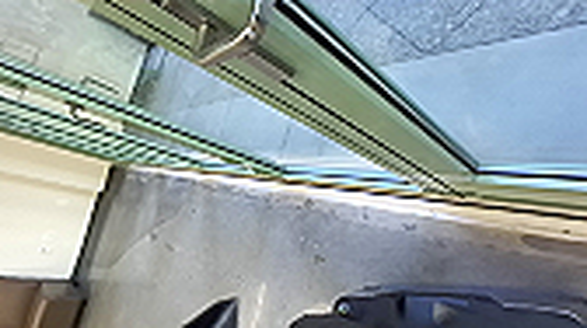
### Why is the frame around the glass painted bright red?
It isn't red; the frame around the glass is a pale green.

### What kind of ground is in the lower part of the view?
A grey, concrete-like floor

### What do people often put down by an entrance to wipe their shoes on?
A doormat

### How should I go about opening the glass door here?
Hold it by its handle and move it gently, keeping fingers clear of the frame's edges.

### What's the z-distance of the grey floor at pixel x=218, y=218 from the camera (meters)? Round it.
2.2

